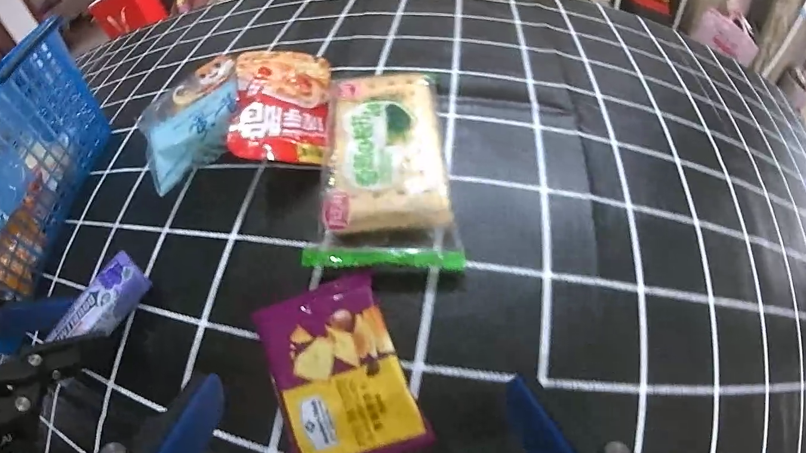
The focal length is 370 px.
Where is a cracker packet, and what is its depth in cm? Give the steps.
Position in the image: (347, 404)
Opposite edges: (279, 404), (397, 357)
Apparent span = sqrt((397 - 279)^2 + (404 - 357)^2) = 127 px
Real span: about 4.7 cm
Depth = focal length * real span / apparent span = 370 * 4.7 / 127 = 13.7 cm
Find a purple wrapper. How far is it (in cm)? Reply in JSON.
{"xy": [350, 293], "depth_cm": 14.3}
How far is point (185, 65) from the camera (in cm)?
26.8
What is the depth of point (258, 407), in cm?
13.7
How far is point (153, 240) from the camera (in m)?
0.182
